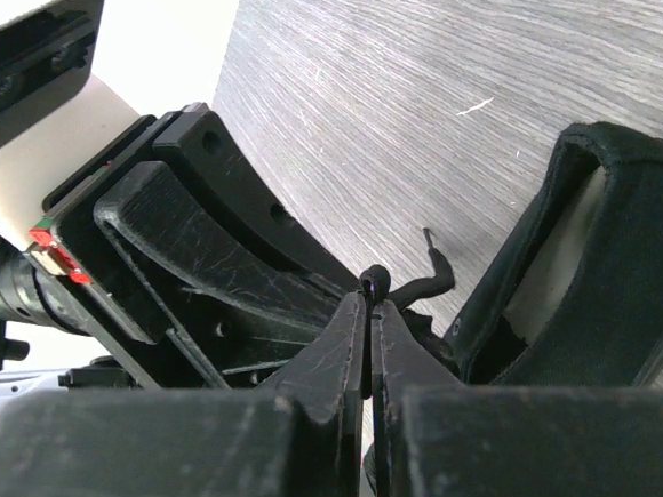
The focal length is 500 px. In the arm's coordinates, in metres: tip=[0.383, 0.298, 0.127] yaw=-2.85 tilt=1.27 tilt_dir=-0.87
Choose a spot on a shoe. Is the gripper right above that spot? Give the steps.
Shoe: pixel (609, 274)
Where the gripper would land: (482, 314)
Gap right in the image: about 0.048 m
Gap up in the image: about 0.010 m
Image right, in the arm's axes = (cos(yaw), sin(yaw)) = (cos(-2.85), sin(-2.85)) = (-0.958, -0.287)
Image up, in the arm's axes = (-sin(yaw), cos(yaw)) = (0.287, -0.958)
Move = gap right * image right + gap up * image up = 0.048 * (-0.958, -0.287) + 0.010 * (0.287, -0.958) = (-0.043, -0.023) m
Target = tip + move = (0.383, 0.298) + (-0.043, -0.023) = (0.340, 0.275) m
Distance to move = sqrt((-0.043)^2 + (-0.023)^2) = 0.049 m
Lined up (within 0.02 m)? 0.049 >= 0.02, so no
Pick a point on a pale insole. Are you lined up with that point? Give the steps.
Pale insole: pixel (535, 301)
Where the gripper would land: (482, 314)
Gap right in the image: about 0.018 m
Gap up in the image: about 0.004 m
Image right, in the arm's axes = (cos(yaw), sin(yaw)) = (cos(-2.85), sin(-2.85)) = (-0.958, -0.287)
Image up, in the arm's axes = (-sin(yaw), cos(yaw)) = (0.287, -0.958)
Move = gap right * image right + gap up * image up = 0.018 * (-0.958, -0.287) + 0.004 * (0.287, -0.958) = (-0.016, -0.009) m
Target = tip + move = (0.383, 0.298) + (-0.016, -0.009) = (0.367, 0.289) m
Distance to move = sqrt((-0.016)^2 + (-0.009)^2) = 0.018 m
Lined up (within 0.02 m)? 0.018 < 0.02, so yes
